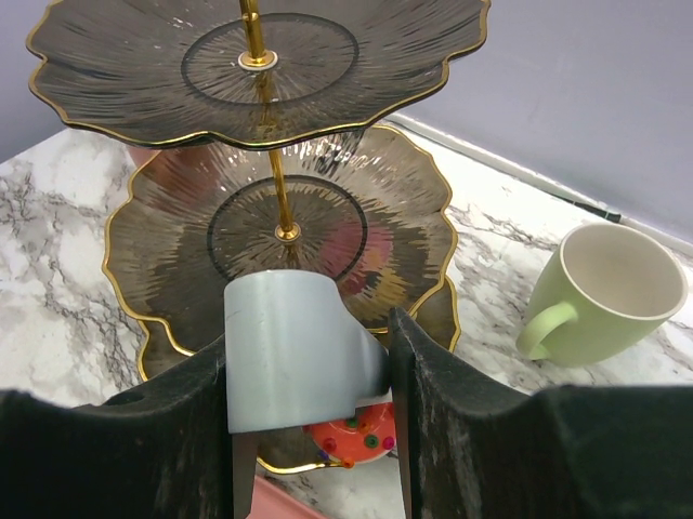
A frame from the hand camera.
<question>Which is farther from the spot the photo was taken from, pixel x=528, y=160 or pixel x=321, y=195?</question>
<answer>pixel x=528, y=160</answer>
<question>Which is farther from the spot the photo was taken from, pixel x=211, y=268 or pixel x=302, y=47?</question>
<answer>pixel x=211, y=268</answer>
<question>Which is farther from the spot the photo was taken from, pixel x=328, y=480 or pixel x=456, y=48?</question>
<answer>pixel x=328, y=480</answer>
